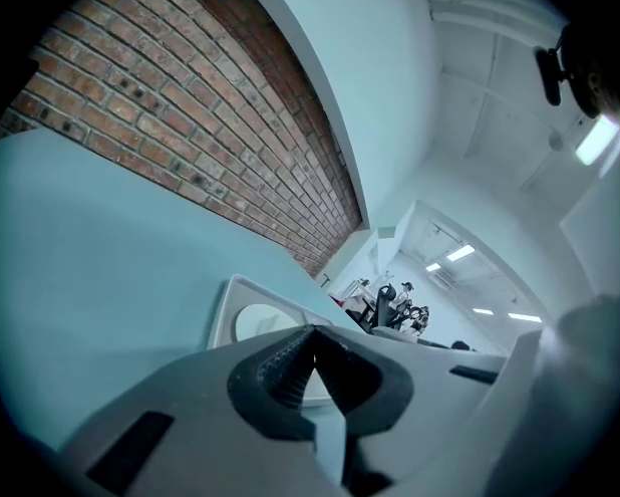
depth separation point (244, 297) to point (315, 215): 79.9 centimetres
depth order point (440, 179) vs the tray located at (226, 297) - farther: Point (440, 179)
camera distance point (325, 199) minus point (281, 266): 39.5 centimetres
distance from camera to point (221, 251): 39.4 centimetres
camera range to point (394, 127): 82.1 centimetres
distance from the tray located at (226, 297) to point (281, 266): 43.4 centimetres
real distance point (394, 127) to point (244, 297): 132.7 centimetres
